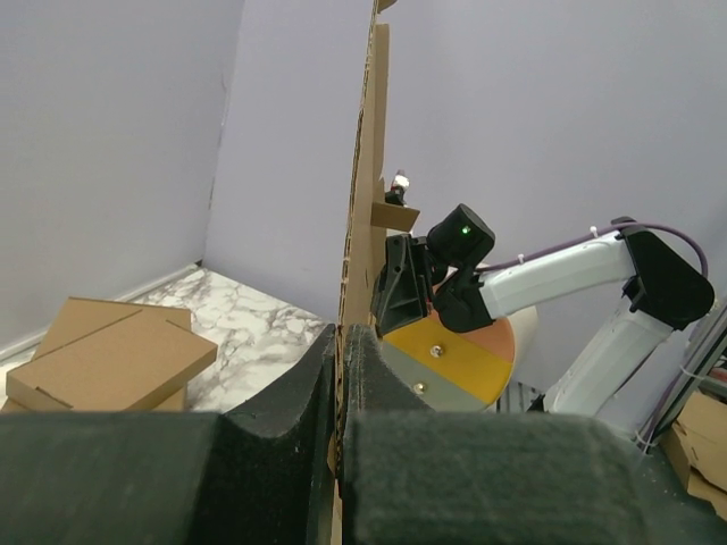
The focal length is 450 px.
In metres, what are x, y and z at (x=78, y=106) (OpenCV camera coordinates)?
(-0.406, -0.242, 0.619)

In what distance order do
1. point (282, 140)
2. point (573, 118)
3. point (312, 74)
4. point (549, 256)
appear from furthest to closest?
point (282, 140) → point (312, 74) → point (573, 118) → point (549, 256)

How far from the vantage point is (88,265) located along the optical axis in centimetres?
74.0

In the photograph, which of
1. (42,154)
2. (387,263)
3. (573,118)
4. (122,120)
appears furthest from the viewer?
(573,118)

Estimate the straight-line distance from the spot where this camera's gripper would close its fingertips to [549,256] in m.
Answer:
0.468

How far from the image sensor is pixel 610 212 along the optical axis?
0.787m

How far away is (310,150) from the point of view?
3.018ft

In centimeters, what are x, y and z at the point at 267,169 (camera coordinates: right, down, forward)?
(-21.7, -23.5, 96.1)

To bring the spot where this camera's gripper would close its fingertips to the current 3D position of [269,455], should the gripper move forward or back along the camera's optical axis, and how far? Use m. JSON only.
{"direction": "back", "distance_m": 0.105}

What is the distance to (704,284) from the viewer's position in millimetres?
493

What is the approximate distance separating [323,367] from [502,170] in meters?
0.789

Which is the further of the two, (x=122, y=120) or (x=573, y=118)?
(x=573, y=118)

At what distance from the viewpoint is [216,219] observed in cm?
103.7

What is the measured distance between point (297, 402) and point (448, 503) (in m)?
0.056

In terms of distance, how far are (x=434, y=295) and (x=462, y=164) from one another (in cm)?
35.6

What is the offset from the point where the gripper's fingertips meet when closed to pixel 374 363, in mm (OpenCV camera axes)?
(9, 2, -45)

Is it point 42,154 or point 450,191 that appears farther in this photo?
point 450,191

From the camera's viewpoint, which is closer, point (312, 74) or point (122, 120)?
point (122, 120)

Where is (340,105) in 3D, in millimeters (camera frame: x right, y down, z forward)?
(-54, -339, 869)

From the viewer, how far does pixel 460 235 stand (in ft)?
1.777

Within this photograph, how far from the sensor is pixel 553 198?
0.805m

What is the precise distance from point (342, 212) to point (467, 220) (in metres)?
0.448

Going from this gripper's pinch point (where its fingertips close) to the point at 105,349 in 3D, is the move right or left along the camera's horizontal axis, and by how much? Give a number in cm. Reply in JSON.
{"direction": "left", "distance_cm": 32.5}

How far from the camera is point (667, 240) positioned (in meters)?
0.705

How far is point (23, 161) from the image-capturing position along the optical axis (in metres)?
0.574

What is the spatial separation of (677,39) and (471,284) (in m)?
0.514

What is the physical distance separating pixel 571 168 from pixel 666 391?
0.474m
